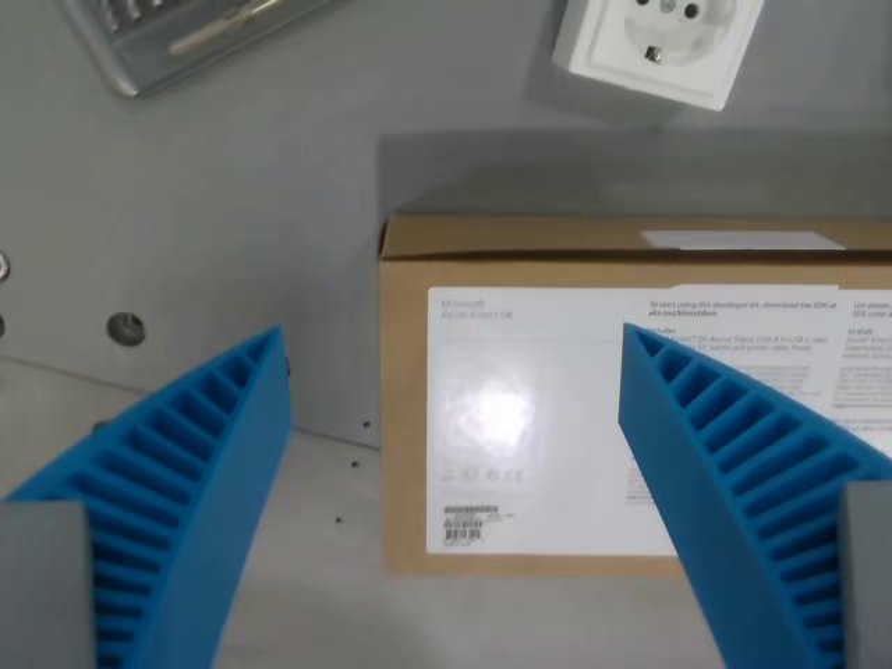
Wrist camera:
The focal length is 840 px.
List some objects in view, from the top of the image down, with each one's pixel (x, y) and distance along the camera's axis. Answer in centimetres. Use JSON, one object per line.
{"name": "gray plastic tray", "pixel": [140, 48], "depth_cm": 33.2}
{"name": "white power socket", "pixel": [690, 52], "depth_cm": 31.5}
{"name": "brown cardboard box", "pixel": [418, 254], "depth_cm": 32.6}

